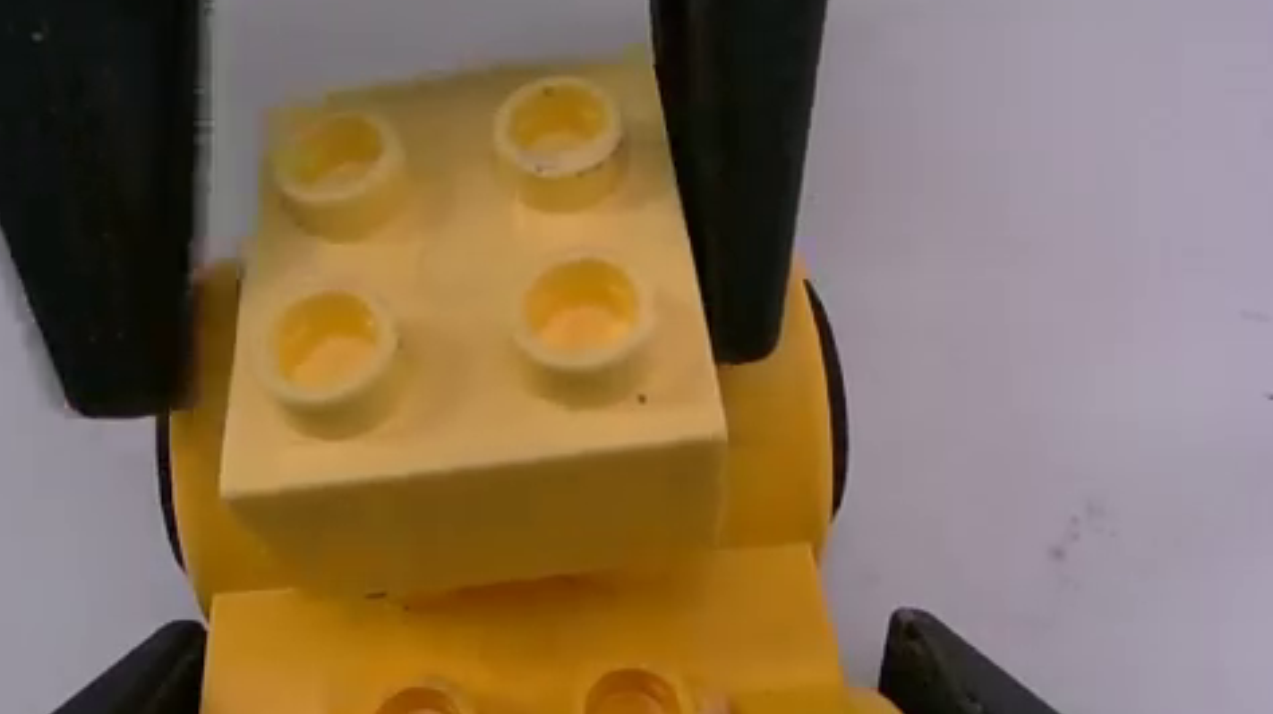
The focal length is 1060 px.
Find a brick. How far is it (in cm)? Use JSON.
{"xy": [471, 310], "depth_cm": 7.4}
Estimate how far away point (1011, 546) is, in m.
0.109
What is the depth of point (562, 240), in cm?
7.6
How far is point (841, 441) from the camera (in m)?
0.096
